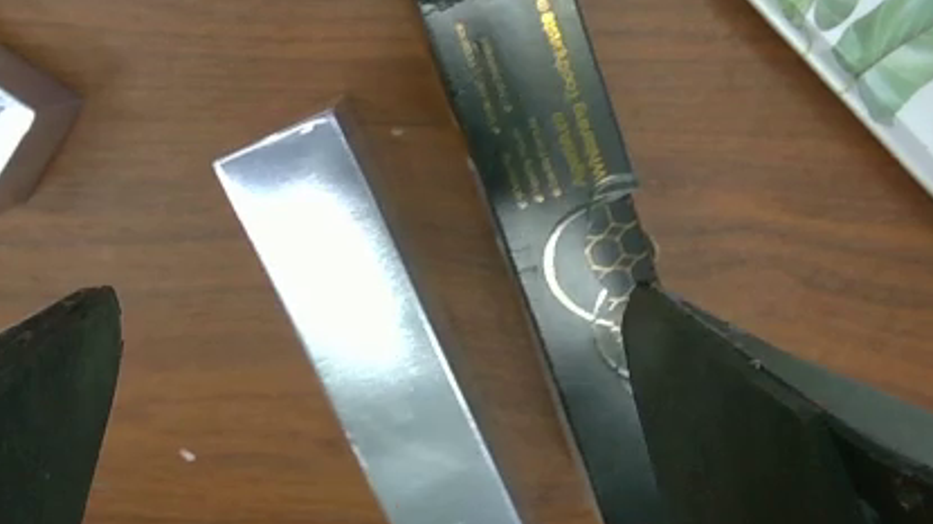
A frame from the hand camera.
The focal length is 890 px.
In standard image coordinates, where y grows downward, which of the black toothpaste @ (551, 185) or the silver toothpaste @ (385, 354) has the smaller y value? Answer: The black toothpaste.
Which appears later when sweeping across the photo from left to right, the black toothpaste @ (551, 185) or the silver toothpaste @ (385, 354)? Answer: The black toothpaste.
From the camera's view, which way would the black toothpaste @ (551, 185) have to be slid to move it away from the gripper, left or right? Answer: Right.
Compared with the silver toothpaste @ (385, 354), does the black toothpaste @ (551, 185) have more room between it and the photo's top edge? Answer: No.
